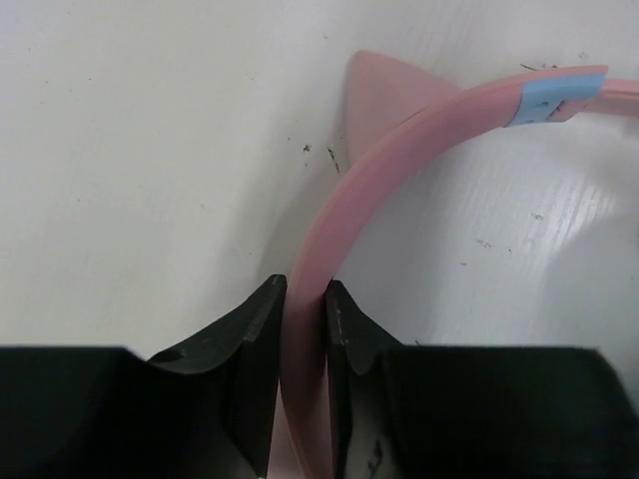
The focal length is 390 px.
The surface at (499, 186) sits 15.0 centimetres from the camera.
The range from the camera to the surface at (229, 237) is 15.5 centimetres.
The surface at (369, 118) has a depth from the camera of 14.6 centimetres.
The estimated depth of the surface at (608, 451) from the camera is 2.9 centimetres.
